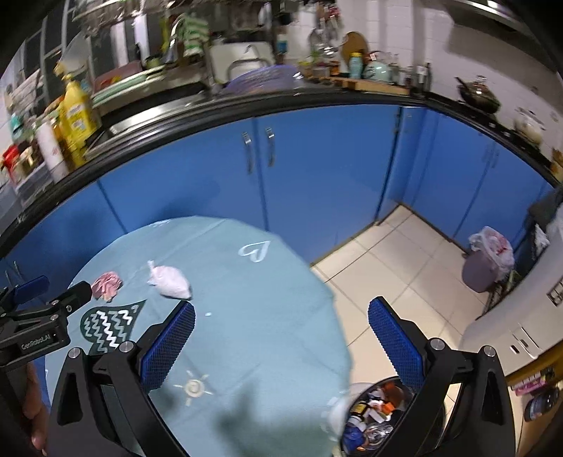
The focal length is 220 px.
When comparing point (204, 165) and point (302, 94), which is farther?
point (302, 94)

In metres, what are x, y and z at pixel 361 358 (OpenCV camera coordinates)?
(0.322, 0.479, 0.728)

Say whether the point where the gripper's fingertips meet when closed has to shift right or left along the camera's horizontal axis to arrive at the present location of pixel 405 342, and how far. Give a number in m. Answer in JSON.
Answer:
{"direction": "right", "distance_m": 0.049}

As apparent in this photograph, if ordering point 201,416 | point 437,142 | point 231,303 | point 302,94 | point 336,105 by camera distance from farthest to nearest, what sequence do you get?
1. point 437,142
2. point 336,105
3. point 302,94
4. point 231,303
5. point 201,416

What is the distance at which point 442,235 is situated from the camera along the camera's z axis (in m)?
1.170

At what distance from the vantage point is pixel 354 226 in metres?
1.092

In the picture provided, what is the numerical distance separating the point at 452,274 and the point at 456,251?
0.717 ft

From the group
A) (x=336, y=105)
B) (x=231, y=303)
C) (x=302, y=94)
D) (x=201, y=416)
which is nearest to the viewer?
(x=201, y=416)

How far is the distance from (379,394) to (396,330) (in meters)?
0.542

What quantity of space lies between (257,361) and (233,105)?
48.8cm

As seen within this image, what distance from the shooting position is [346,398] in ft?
0.621

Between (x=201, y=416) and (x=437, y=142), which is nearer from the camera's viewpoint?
(x=201, y=416)

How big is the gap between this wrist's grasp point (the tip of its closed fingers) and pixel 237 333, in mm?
162

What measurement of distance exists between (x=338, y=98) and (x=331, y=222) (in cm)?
52.4

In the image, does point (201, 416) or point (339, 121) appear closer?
point (201, 416)

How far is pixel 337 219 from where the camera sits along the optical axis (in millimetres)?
942

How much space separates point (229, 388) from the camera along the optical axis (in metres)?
0.203

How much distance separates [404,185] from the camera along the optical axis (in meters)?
1.227

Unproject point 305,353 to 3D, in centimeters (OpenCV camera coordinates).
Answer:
(3.0, 13.7, 23.3)

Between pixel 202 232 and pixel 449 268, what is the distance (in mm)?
1305

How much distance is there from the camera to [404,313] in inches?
33.33

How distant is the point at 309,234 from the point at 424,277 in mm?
698

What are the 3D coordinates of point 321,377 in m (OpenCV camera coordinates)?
(0.047, 0.160, 0.210)

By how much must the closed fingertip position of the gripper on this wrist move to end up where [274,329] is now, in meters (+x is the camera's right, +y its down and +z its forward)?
(-0.009, 0.078, 0.128)

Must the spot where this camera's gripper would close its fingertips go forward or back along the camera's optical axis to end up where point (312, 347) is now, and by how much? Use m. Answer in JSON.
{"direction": "forward", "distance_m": 0.109}

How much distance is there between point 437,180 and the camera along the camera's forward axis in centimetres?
104.0

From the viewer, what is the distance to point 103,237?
0.371 metres
